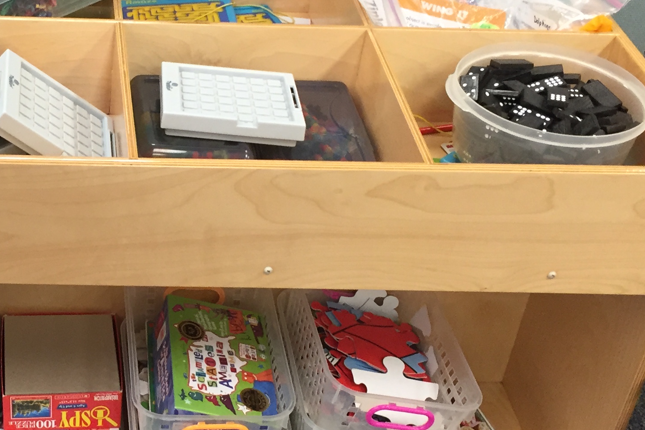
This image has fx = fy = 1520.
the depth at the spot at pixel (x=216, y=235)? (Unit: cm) 151.9
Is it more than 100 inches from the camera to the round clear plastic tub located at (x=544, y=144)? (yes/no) No
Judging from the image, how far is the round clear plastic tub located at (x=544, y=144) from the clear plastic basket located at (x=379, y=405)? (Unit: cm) 36.2
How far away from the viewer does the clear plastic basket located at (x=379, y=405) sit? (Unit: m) 1.717
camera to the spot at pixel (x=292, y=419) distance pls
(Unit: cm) 179.3
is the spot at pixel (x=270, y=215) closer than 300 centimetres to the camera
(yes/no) Yes
